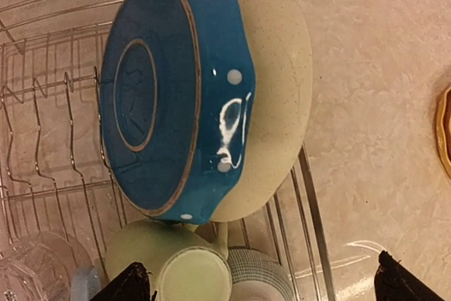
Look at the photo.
For the rack at 48,179 to come early in a sideways sweep across the picture, which side should the sweep start on, left or right? -> Left
With columns numbered from the left edge, is the column shift that would bring the rack at 48,179 to the centre positive or negative? -> Positive
If this photo were flipped horizontally, would the light green mug appear on the left or right side of the gripper? -> Right
